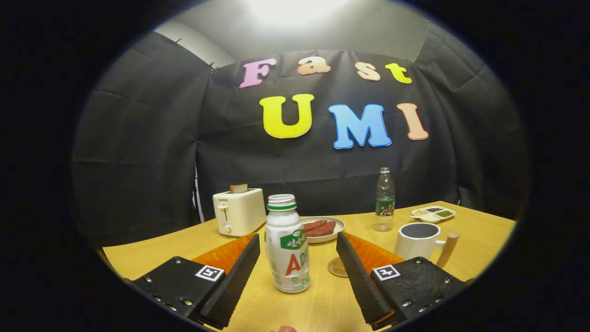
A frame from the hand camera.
Where along the depth axis is pixel (x=175, y=222), counting from the camera?
Maybe 66.5cm.

What is the direct line distance between pixel (x=193, y=136) and pixel (x=384, y=191)?
Just about 111.2cm.

camera to pixel (x=193, y=136) distance pls
Looks like 88.9cm.

camera to pixel (x=415, y=79) distance pls
Somewhere near 76.2cm.

